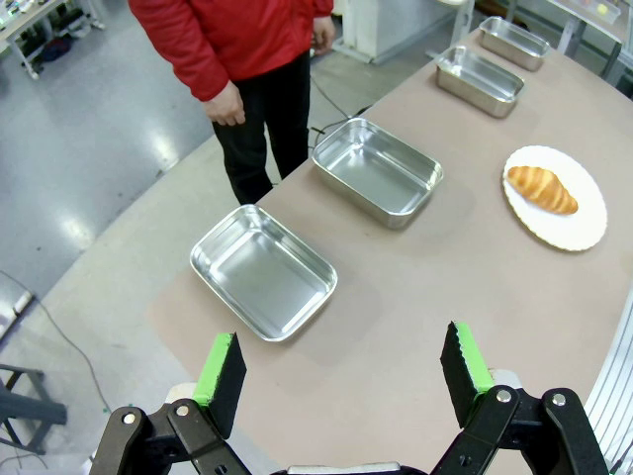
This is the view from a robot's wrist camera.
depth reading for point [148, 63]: 7.8 feet
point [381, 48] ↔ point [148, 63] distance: 5.8 feet
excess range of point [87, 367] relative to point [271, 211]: 2.5 feet
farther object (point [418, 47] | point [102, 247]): point [418, 47]
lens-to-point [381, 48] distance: 6.6 feet
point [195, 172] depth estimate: 5.9 feet
